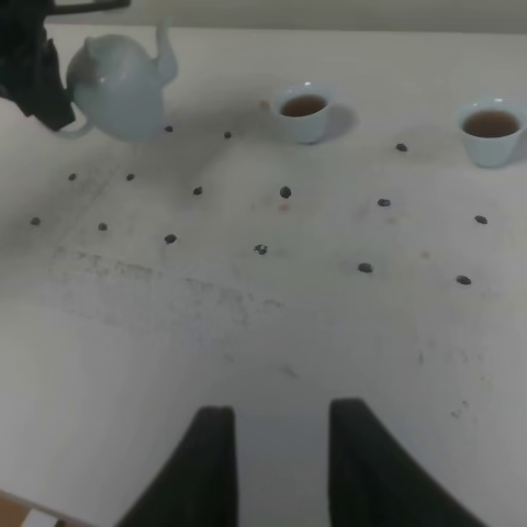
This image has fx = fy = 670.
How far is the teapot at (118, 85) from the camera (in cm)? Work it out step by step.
True size ≈ 8.0 cm
Edges: (115, 137), (121, 35)
Size in the image = √((121 − 115)² + (137 − 35)²) = 102 px
Distance from the camera = focal length × true size ÷ size in the image = 670 × 8.0 ÷ 102 = 52.5 cm
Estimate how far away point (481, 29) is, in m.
0.74
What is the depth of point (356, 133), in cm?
63.9
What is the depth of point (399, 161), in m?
0.60
